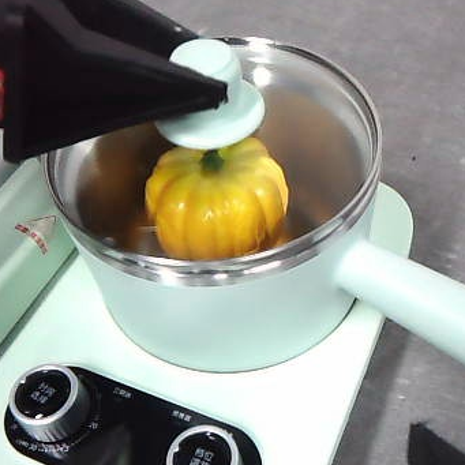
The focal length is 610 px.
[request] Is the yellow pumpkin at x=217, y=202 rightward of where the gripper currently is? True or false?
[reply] False.
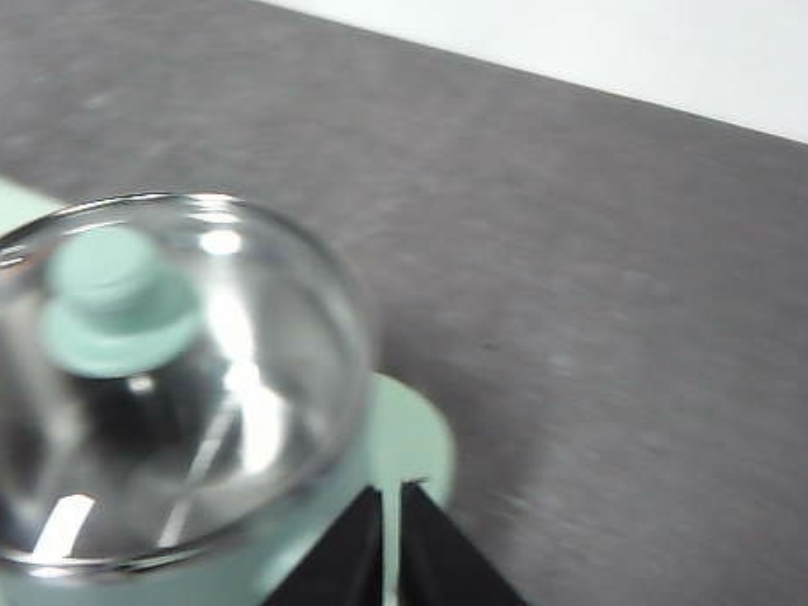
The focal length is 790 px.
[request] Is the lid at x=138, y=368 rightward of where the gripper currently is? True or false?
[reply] False.
